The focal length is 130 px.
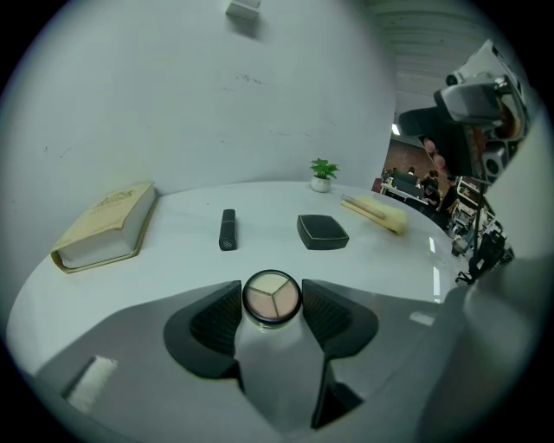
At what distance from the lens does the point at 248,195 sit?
1.034ft

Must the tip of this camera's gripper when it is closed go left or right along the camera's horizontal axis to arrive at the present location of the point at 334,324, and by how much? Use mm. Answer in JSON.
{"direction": "right", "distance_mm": 27}

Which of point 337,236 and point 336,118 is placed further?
point 336,118

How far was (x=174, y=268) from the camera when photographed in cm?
12.3

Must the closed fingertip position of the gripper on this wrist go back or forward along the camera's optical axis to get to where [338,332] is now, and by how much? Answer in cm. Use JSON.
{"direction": "back", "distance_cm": 5.6}

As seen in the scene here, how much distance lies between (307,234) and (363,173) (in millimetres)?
1217

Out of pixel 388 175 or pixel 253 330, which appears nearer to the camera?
pixel 253 330

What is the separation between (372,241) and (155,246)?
34.6 centimetres

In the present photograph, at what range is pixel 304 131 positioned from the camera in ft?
1.478

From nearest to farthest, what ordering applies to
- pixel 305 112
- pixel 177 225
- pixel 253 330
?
pixel 253 330 < pixel 177 225 < pixel 305 112

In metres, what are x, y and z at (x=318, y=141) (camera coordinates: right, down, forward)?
(0.199, -0.353, 0.519)

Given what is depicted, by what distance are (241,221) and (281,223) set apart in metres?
0.068

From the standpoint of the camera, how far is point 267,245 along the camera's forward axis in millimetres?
174

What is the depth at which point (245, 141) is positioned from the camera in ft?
1.155

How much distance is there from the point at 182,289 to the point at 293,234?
160 millimetres

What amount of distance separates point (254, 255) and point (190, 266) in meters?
0.077

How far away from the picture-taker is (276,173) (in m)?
0.473

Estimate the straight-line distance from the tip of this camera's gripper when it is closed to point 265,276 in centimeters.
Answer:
1.6

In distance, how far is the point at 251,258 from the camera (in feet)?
0.500

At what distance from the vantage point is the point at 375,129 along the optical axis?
2.662 ft

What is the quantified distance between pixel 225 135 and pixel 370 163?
1323 mm

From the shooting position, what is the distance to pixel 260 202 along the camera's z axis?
0.292m

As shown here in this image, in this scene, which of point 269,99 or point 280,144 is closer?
point 269,99

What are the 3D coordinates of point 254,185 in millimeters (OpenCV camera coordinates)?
(-58, -105, 391)

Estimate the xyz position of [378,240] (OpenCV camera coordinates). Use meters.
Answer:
(0.195, 0.038, 0.202)

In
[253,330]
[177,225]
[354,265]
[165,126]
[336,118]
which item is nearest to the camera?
[253,330]

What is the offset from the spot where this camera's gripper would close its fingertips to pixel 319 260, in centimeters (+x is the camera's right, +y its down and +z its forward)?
(5.1, -0.2, 4.8)
